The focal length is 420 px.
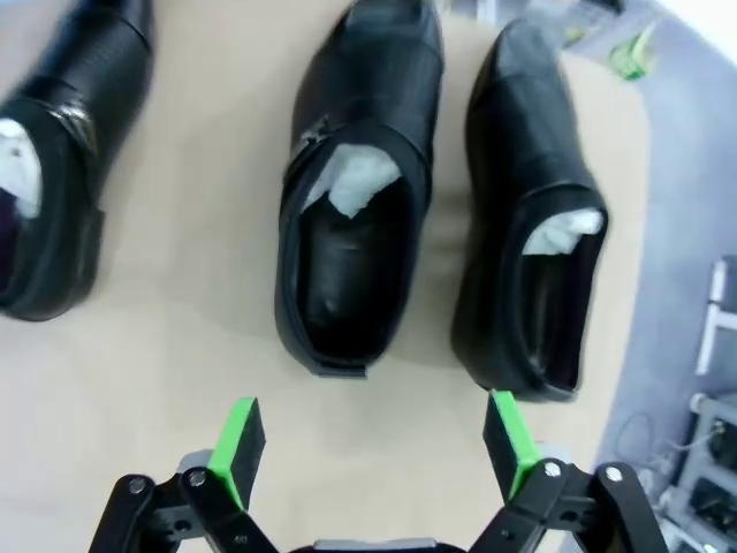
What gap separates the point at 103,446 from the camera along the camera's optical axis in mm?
267

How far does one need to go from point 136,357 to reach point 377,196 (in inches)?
7.97

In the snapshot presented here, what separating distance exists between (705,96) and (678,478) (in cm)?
187.5

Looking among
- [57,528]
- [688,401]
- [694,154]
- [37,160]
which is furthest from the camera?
[688,401]

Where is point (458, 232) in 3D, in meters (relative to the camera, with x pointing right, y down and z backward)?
(0.065, -0.037, -0.292)

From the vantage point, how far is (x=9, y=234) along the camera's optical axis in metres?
0.196

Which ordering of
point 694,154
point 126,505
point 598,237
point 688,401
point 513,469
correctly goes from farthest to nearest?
point 688,401 → point 694,154 → point 598,237 → point 513,469 → point 126,505

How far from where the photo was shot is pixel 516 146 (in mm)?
233

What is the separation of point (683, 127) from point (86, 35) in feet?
6.588

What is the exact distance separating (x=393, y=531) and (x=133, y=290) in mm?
279

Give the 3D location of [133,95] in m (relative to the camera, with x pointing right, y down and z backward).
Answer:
(-0.156, -0.126, -0.228)

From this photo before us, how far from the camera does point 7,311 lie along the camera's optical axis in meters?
0.174

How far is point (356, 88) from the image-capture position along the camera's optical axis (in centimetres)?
21.0

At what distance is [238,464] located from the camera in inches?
4.32

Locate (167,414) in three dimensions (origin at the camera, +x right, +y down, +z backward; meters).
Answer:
(-0.147, 0.095, -0.273)

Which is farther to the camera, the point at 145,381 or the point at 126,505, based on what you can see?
the point at 145,381

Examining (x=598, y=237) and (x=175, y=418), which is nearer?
(x=598, y=237)

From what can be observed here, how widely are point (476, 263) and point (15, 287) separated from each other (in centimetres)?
27.7

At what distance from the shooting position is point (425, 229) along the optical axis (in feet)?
0.944

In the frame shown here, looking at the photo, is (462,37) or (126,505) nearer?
(126,505)

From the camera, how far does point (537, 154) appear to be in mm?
221

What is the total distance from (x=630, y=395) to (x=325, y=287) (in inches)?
63.98

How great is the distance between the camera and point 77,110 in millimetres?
179
